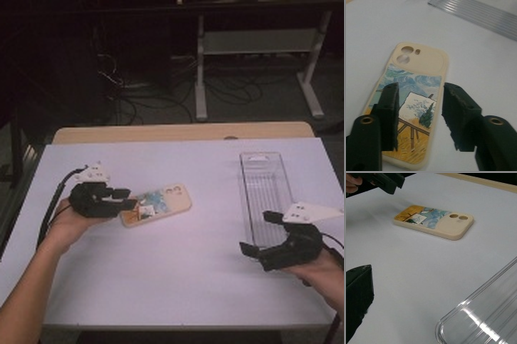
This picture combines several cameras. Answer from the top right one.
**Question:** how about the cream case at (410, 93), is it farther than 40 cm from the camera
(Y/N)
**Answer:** N.

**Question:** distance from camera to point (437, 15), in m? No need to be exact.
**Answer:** 0.32 m or so.

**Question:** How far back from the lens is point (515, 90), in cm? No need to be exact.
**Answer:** About 24 cm.

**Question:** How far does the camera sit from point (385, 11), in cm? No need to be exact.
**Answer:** Close to 30 cm.

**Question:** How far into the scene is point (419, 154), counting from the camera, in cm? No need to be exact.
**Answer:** That's 15 cm.

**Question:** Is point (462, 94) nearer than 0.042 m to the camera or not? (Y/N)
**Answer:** N.

